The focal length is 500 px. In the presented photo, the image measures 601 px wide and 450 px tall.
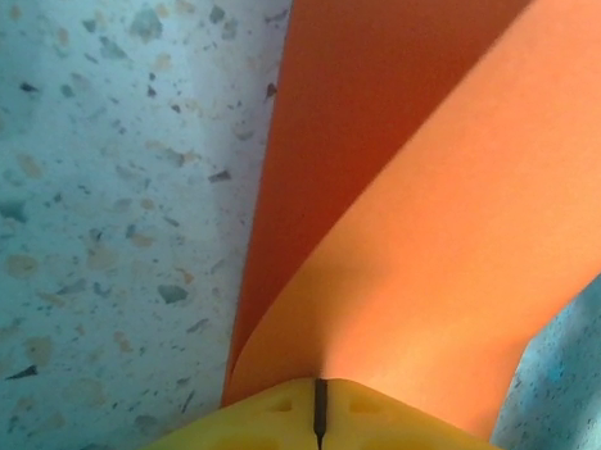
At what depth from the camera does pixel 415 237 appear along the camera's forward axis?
9.4cm

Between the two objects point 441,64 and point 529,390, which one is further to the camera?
point 529,390

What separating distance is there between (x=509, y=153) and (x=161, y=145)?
0.226ft

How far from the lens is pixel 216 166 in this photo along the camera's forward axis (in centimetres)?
6.9

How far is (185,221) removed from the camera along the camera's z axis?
0.225 feet

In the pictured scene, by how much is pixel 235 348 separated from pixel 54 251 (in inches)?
1.27

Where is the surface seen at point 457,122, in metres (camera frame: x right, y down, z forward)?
(0.028, -0.018, 0.089)

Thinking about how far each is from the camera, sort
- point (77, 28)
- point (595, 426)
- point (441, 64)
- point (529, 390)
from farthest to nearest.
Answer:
1. point (595, 426)
2. point (529, 390)
3. point (441, 64)
4. point (77, 28)

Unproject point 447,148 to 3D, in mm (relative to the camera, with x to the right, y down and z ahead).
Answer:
(27, -14, 90)

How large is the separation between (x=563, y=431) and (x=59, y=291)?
19.7cm

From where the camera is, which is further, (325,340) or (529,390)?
(529,390)

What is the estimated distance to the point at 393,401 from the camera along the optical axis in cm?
7.9

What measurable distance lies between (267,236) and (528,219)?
0.068m

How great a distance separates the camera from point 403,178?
8.7 centimetres

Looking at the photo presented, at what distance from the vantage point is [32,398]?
63 millimetres

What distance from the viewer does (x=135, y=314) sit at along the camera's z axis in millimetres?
68

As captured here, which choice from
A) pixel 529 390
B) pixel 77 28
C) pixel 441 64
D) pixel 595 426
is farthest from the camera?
pixel 595 426

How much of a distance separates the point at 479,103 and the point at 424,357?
56 millimetres

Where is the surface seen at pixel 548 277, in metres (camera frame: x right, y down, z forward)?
(0.066, 0.014, 0.131)

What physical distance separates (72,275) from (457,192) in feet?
0.225

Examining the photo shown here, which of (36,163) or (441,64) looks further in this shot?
(441,64)

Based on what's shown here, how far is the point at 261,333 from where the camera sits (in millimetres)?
82

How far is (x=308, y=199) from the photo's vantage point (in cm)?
7.8
